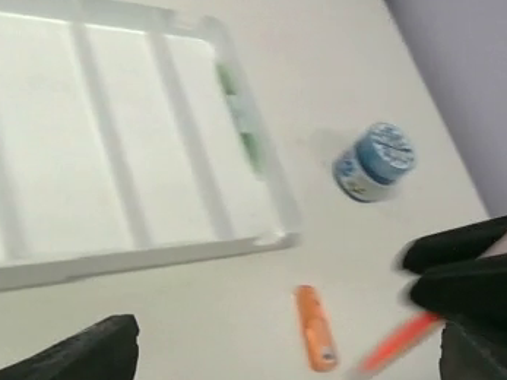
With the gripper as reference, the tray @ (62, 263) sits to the left.
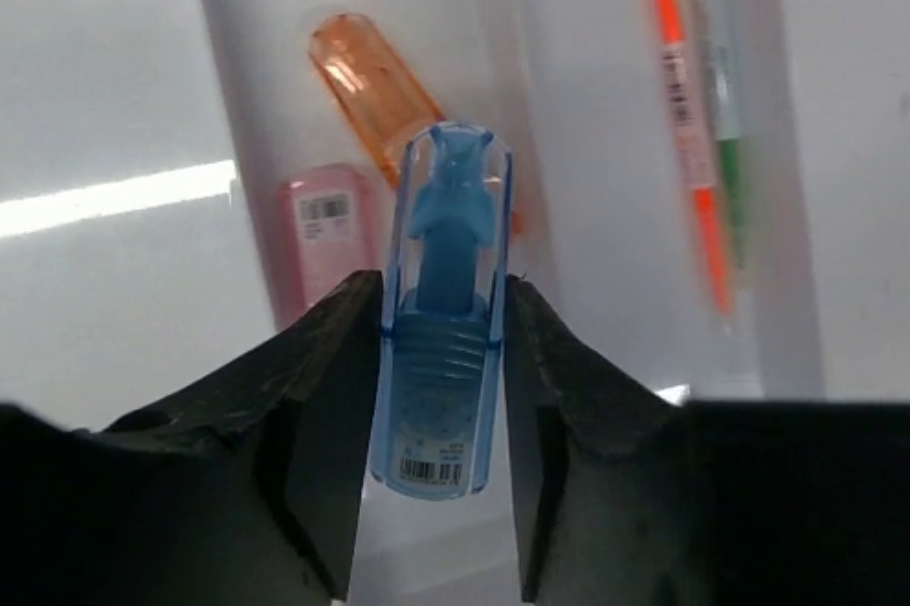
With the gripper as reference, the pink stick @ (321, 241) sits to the left.
